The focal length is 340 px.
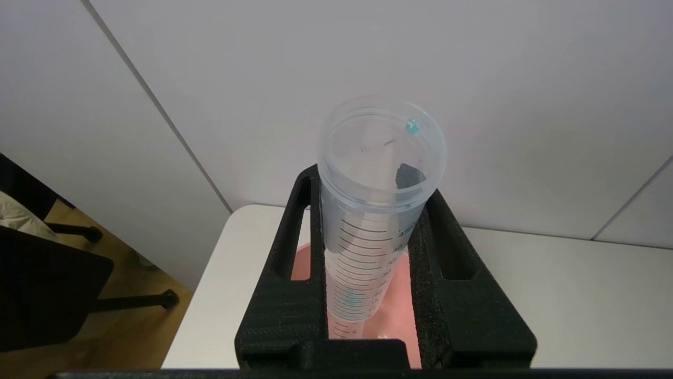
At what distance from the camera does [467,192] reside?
0.310 m

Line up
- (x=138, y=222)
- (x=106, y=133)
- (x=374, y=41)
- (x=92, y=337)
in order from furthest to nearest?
(x=92, y=337) → (x=138, y=222) → (x=106, y=133) → (x=374, y=41)

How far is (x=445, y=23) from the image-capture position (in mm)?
193

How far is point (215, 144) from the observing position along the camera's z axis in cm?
33.2

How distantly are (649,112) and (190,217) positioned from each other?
0.518 metres

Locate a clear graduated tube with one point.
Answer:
(368, 232)

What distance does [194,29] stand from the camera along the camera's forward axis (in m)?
0.230

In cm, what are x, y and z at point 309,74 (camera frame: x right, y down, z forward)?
(-1.7, -8.0, 24.2)

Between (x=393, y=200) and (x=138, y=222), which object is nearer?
(x=393, y=200)

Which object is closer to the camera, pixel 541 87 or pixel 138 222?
pixel 541 87

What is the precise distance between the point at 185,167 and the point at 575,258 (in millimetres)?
412

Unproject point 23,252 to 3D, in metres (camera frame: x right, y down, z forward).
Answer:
(-0.580, 0.123, 0.630)

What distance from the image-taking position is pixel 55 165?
18.99 inches

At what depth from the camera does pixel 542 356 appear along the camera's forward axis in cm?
28.0

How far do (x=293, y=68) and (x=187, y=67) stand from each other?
86 millimetres

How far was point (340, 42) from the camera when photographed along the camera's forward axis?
0.711 feet

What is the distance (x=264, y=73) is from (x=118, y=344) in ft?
4.077

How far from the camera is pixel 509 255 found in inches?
13.14
